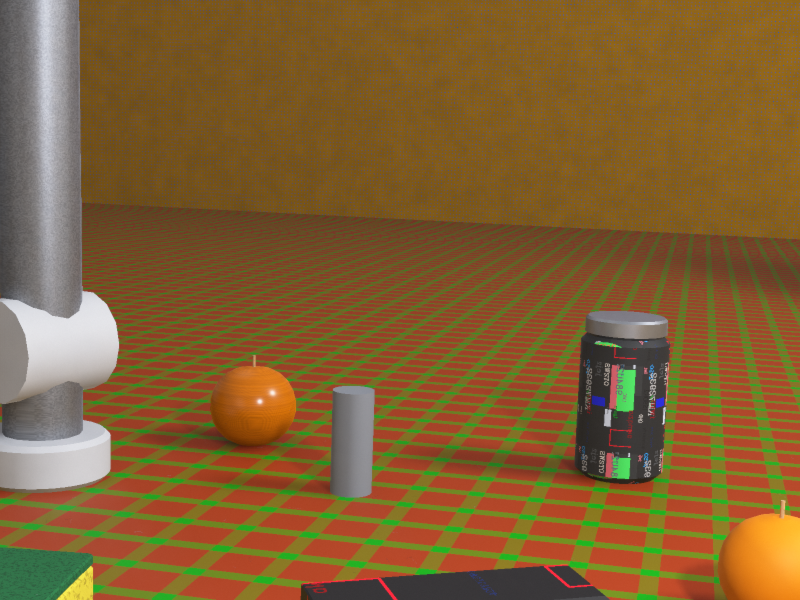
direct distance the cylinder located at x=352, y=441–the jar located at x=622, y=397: 22.0 cm.
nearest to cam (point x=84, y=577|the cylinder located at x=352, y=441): Point x=84, y=577.
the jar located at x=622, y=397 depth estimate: 99.5 cm.
